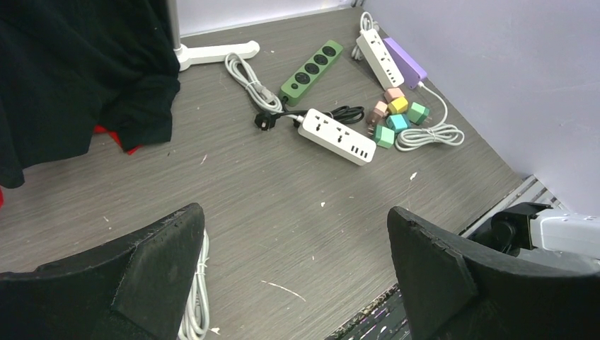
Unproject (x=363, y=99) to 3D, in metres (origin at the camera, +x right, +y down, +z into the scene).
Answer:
(0.158, -0.180, 0.759)

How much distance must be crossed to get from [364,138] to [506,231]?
0.30 meters

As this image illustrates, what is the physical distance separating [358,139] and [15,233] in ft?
1.92

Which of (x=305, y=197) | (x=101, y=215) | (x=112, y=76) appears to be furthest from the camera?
(x=305, y=197)

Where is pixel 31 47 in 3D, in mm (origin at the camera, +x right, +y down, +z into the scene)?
(-257, -119, 290)

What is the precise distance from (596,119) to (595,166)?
109 millimetres

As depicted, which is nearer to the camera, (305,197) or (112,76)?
(112,76)

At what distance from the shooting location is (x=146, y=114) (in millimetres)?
553

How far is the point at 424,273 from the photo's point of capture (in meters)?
0.10

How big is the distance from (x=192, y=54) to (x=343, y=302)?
1.905ft

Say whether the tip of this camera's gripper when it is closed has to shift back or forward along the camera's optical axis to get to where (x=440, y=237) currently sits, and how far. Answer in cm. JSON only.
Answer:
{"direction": "back", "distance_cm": 5.2}

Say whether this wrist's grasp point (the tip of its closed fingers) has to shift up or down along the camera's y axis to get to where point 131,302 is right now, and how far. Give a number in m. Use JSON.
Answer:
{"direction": "down", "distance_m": 0.018}

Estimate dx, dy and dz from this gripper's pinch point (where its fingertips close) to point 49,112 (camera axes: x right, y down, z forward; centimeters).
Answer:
(-27.8, -8.5, 18.9)

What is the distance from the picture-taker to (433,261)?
0.315 feet

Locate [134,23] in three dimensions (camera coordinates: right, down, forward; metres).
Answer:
(-0.267, -0.240, 0.487)

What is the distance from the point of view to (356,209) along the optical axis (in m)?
0.60

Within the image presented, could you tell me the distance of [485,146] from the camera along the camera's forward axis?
787 millimetres

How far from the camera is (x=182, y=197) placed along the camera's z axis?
20.93 inches

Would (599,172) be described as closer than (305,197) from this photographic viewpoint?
No

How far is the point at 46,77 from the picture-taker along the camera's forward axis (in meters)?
0.32

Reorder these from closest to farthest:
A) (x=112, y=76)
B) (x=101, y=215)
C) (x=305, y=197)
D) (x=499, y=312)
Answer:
1. (x=499, y=312)
2. (x=112, y=76)
3. (x=101, y=215)
4. (x=305, y=197)

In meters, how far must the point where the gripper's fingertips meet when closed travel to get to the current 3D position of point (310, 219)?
0.43

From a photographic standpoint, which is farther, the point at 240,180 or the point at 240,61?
the point at 240,61

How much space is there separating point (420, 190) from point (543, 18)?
1.433ft

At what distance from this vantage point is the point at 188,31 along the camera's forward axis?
72.9 cm

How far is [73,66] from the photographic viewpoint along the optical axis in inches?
13.82

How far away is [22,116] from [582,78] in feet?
3.04
